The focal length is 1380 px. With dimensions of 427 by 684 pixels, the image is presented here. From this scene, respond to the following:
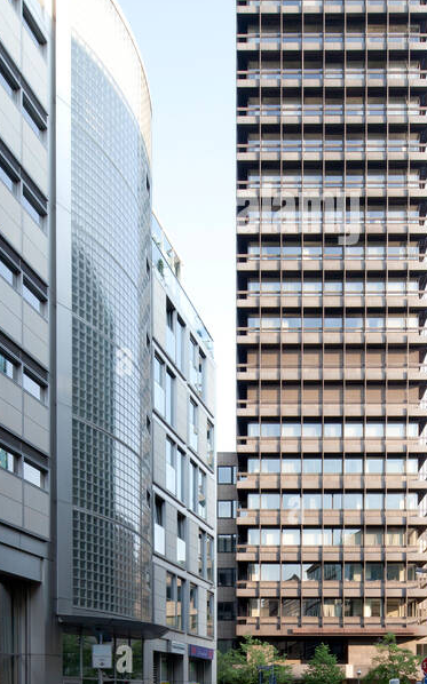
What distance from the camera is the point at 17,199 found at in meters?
40.8

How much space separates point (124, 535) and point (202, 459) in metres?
26.3

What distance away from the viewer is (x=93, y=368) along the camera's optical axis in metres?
47.3

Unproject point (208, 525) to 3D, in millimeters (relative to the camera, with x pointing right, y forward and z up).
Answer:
(-226, 79721, -10461)

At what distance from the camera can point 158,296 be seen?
62.2 meters

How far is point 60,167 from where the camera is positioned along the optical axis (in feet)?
145

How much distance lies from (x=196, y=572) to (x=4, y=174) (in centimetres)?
3895

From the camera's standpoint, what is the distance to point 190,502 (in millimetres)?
72702

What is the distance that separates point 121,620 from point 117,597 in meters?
0.81

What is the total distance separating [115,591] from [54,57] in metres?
18.7

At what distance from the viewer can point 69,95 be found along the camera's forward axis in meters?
45.4

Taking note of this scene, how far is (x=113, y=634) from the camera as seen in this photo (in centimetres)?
5255

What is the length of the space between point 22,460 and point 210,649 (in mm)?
41717

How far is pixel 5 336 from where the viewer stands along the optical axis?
39101 millimetres

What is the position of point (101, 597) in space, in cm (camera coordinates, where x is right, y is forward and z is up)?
(-376, 4748, -861)

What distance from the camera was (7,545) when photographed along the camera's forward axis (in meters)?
39.3

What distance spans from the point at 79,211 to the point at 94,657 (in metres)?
14.5

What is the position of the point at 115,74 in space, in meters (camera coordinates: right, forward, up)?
(-3.61, 50.48, 9.82)
